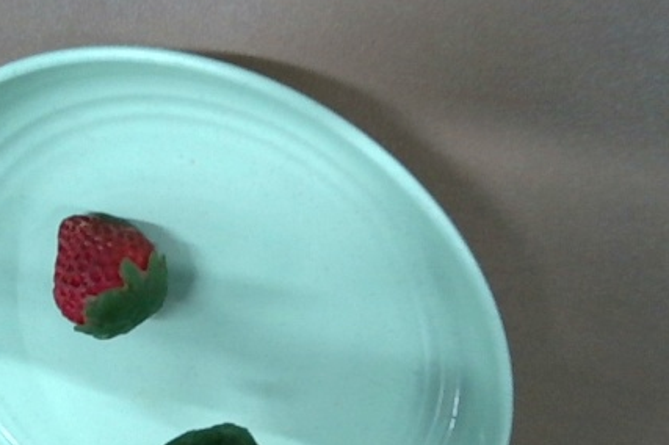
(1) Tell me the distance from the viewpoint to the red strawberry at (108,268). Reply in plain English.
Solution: The red strawberry at (108,268) sits 16.2 cm from the camera.
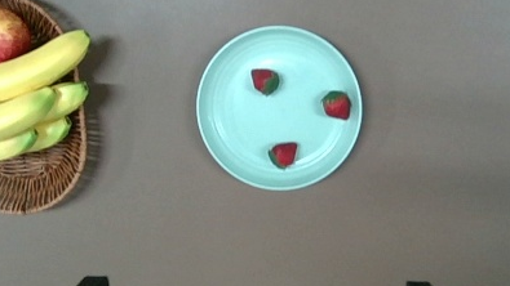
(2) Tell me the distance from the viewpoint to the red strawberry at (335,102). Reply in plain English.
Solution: The red strawberry at (335,102) sits 58.6 cm from the camera.
